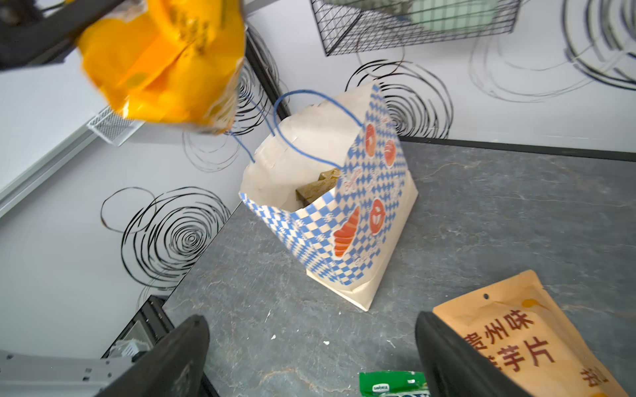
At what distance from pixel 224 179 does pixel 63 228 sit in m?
0.394

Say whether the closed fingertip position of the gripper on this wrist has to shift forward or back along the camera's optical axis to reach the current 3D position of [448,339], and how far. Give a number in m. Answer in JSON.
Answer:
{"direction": "back", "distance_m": 0.021}

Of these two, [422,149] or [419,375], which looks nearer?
[419,375]

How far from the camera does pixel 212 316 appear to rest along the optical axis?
0.550 meters

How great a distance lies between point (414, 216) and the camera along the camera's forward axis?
1.609 feet

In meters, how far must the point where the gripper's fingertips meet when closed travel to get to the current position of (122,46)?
0.167

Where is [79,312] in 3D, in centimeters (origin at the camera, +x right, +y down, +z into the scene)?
(-58.0, 27.1, 55.6)

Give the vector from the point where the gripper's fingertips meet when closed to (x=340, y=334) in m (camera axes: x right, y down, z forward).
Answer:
(0.056, 0.191, 0.320)

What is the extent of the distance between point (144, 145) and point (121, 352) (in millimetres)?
513

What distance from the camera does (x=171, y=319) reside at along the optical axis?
1.946 feet

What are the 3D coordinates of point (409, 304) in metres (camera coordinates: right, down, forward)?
(0.177, 0.181, 0.399)

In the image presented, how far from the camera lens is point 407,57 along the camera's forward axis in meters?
0.522

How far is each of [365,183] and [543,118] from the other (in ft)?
1.444

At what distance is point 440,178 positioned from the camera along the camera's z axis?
51.9cm

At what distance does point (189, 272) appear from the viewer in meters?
0.665

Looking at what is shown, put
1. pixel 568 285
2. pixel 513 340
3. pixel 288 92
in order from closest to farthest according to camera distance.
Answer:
1. pixel 513 340
2. pixel 568 285
3. pixel 288 92

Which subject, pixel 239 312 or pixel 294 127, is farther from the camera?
pixel 239 312

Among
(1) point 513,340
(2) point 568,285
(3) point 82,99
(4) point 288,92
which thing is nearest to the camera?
(1) point 513,340

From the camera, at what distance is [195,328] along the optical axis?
8.6cm

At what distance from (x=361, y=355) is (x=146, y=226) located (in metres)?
0.629

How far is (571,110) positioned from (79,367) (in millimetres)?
922

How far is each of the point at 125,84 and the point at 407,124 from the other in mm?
664

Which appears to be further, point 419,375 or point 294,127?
point 294,127

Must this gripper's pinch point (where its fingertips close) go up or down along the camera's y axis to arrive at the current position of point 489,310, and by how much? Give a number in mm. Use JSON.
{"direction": "down", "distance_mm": 104}

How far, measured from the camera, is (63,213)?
1.638 ft

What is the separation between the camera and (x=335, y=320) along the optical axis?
43.2 centimetres

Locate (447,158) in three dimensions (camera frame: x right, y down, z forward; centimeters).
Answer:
(33.2, -8.6, 54.1)
